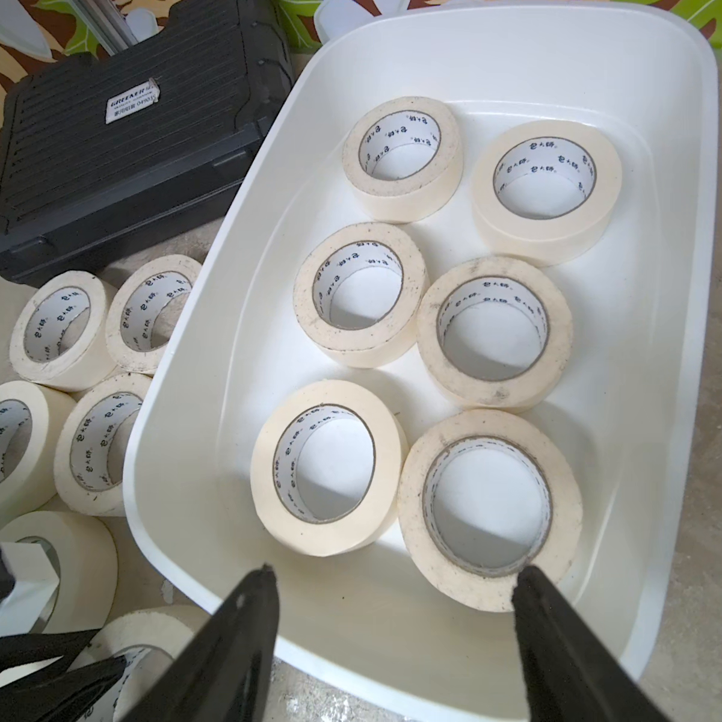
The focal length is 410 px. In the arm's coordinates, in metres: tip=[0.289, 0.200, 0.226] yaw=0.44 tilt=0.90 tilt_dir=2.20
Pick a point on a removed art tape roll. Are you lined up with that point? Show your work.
Removed art tape roll: at (478, 585)
Going straight down, the gripper lands at: (456, 567)
Error right in the picture ≈ 0.012 m
Error up in the picture ≈ -0.009 m
Picture right, in the arm's axes = (cos(yaw), sin(yaw)) = (cos(0.44), sin(0.44)) = (0.905, 0.426)
Picture up, in the arm's axes = (-sin(yaw), cos(yaw)) = (-0.426, 0.905)
Move = error right × picture right + error up × picture up = 0.012 × (0.905, 0.426) + (-0.009) × (-0.426, 0.905) = (0.015, -0.003) m
New position = tip + move = (0.289, 0.200) + (0.015, -0.003) = (0.304, 0.197) m
Length of the move = √(0.015² + (-0.003)²) = 0.015 m
Lined up (within 0.02 m)? 0.015 < 0.02, so yes
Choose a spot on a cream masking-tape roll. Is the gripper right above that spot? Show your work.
Cream masking-tape roll: at (546, 176)
Going straight down, the gripper lands at: (456, 567)
Error right in the picture ≈ 0.098 m
Error up in the picture ≈ 0.307 m
Picture right, in the arm's axes = (cos(yaw), sin(yaw)) = (cos(0.44), sin(0.44)) = (0.905, 0.426)
Picture up, in the arm's axes = (-sin(yaw), cos(yaw)) = (-0.426, 0.905)
Move = error right × picture right + error up × picture up = 0.098 × (0.905, 0.426) + 0.307 × (-0.426, 0.905) = (-0.042, 0.320) m
New position = tip + move = (0.289, 0.200) + (-0.042, 0.320) = (0.247, 0.520) m
Length of the move = √((-0.042)² + 0.320²) = 0.323 m
Lined up (within 0.02 m)? 0.323 ≥ 0.02, so no
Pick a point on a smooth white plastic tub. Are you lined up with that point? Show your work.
Smooth white plastic tub: at (610, 66)
Going straight down, the gripper lands at: (456, 567)
Error right in the picture ≈ 0.149 m
Error up in the picture ≈ 0.351 m
Picture right, in the arm's axes = (cos(yaw), sin(yaw)) = (cos(0.44), sin(0.44)) = (0.905, 0.426)
Picture up, in the arm's axes = (-sin(yaw), cos(yaw)) = (-0.426, 0.905)
Move = error right × picture right + error up × picture up = 0.149 × (0.905, 0.426) + 0.351 × (-0.426, 0.905) = (-0.015, 0.381) m
New position = tip + move = (0.289, 0.200) + (-0.015, 0.381) = (0.274, 0.581) m
Length of the move = √((-0.015)² + 0.381²) = 0.381 m
Lined up (within 0.02 m)? 0.381 ≥ 0.02, so no
